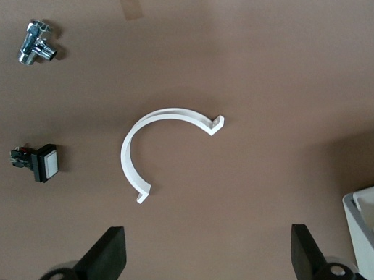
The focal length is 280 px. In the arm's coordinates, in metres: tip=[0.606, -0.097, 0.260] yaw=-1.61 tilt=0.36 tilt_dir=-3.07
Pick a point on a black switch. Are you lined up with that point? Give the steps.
Black switch: pixel (39, 162)
Where the gripper would land: (211, 88)
Offset right in the picture: about -0.257 m
Offset up in the picture: about -0.094 m
Picture right, in the arm's axes = (cos(yaw), sin(yaw)) = (cos(-1.61), sin(-1.61)) = (-0.039, -0.999)
Picture up, in the arm's axes = (-sin(yaw), cos(yaw)) = (0.999, -0.039)
Move = offset right * picture right + offset up * picture up = -0.257 * (-0.039, -0.999) + (-0.094) * (0.999, -0.039) = (-0.084, 0.260) m
Goal = tip + move = (0.606, -0.097) + (-0.084, 0.260) = (0.522, 0.163) m
Length of the move = sqrt((-0.084)^2 + 0.260^2) = 0.273 m
Lined up (within 0.02 m)? 0.273 >= 0.02, so no
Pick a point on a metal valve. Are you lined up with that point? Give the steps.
Metal valve: pixel (37, 44)
Where the gripper would land: (211, 88)
Offset right in the picture: about -0.219 m
Offset up in the picture: about 0.070 m
Picture right, in the arm's axes = (cos(yaw), sin(yaw)) = (cos(-1.61), sin(-1.61)) = (-0.039, -0.999)
Picture up, in the arm's axes = (-sin(yaw), cos(yaw)) = (0.999, -0.039)
Move = offset right * picture right + offset up * picture up = -0.219 * (-0.039, -0.999) + 0.070 * (0.999, -0.039) = (0.078, 0.216) m
Goal = tip + move = (0.606, -0.097) + (0.078, 0.216) = (0.684, 0.119) m
Length of the move = sqrt(0.078^2 + 0.216^2) = 0.230 m
Lined up (within 0.02 m)? 0.230 >= 0.02, so no
